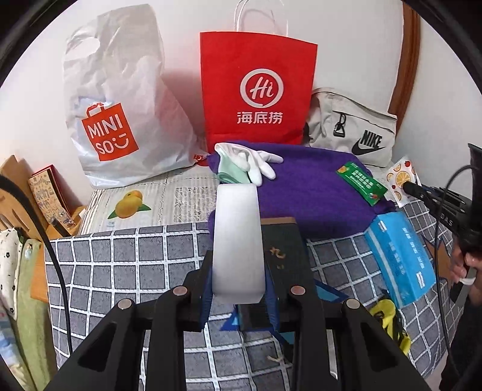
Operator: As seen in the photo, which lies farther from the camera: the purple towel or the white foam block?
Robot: the purple towel
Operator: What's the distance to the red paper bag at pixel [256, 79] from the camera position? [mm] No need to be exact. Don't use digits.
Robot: two hundred eighty-four millimetres
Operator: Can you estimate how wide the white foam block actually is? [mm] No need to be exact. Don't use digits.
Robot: twenty-nine millimetres
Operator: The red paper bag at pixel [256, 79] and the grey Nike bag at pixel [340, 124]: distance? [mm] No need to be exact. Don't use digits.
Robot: two hundred thirty-four millimetres
